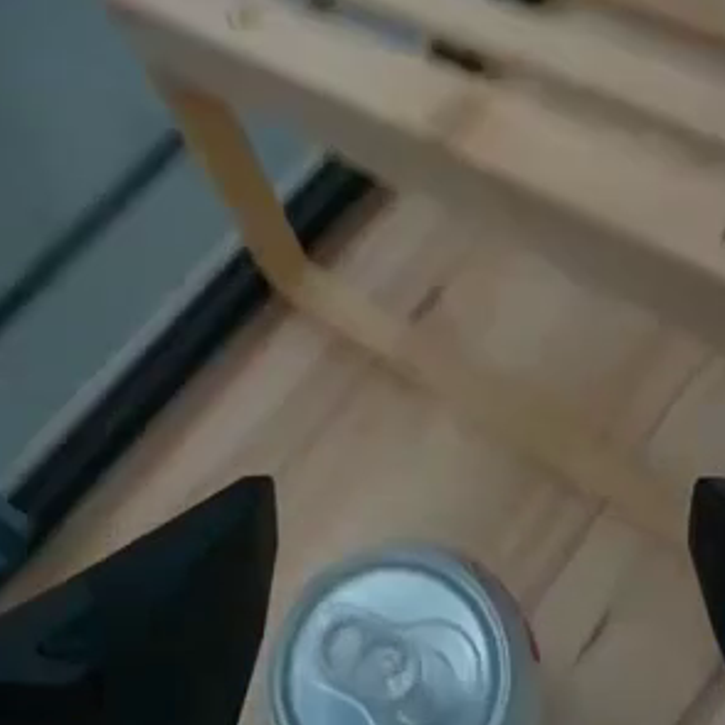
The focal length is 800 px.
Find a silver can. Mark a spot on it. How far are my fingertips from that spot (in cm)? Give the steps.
Where the fingertips would meet: at (501, 522), depth ≈ 11.0 cm
Silver can: at (403, 679), depth ≈ 16.6 cm
Forward = object depth − fingertip depth = 16.6 − 11.0 = 5.6 cm
Right of the fingertips ≈ -1.5 cm
Down from the fingertips ≈ 4.3 cm
Straight-line distance = √(forward² + right² + down²) = √(5.6² + (-1.5)² + 4.3²) = 7.2 cm
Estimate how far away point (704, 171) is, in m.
0.163
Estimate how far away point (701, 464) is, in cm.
30.5
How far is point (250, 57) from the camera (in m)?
0.201
